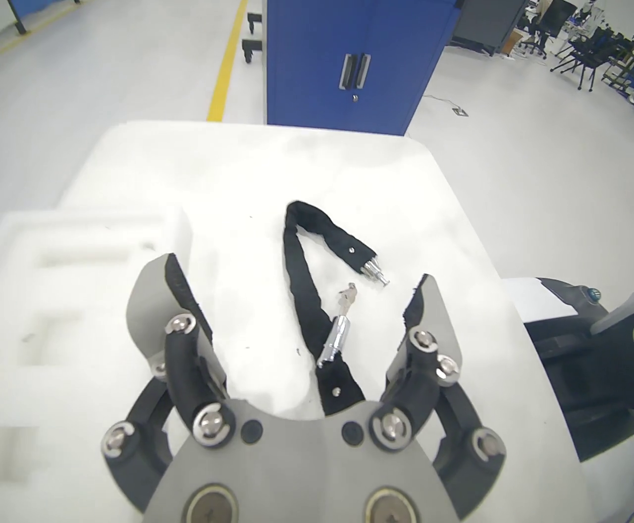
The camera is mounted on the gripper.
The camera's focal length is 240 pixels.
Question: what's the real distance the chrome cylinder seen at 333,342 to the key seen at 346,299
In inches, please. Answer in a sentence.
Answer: distance from the chrome cylinder seen at 333,342 to the key seen at 346,299 is roughly 2.5 in

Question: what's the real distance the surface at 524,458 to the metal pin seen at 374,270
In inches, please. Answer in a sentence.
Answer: distance from the surface at 524,458 to the metal pin seen at 374,270 is roughly 9.3 in

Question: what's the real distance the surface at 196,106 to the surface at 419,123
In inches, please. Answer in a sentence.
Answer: distance from the surface at 196,106 to the surface at 419,123 is roughly 65.2 in

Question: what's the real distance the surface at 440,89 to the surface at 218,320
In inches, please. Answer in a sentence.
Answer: distance from the surface at 440,89 to the surface at 218,320 is roughly 118.9 in

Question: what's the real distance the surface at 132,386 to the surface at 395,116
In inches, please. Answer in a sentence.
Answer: distance from the surface at 132,386 to the surface at 395,116 is roughly 46.9 in

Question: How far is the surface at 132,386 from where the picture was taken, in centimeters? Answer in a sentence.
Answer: The distance between the lens and the surface at 132,386 is 17.3 cm.

